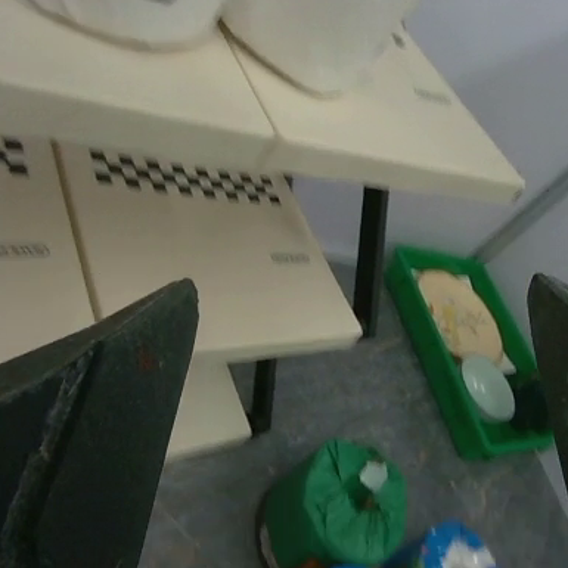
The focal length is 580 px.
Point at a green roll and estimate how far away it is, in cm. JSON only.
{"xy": [335, 511], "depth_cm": 52.2}
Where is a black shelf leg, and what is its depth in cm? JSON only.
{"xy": [371, 245], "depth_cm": 54.7}
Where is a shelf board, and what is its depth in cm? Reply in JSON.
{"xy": [394, 133], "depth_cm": 35.2}
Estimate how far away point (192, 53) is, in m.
0.268
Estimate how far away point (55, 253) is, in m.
0.392
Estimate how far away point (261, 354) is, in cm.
46.2
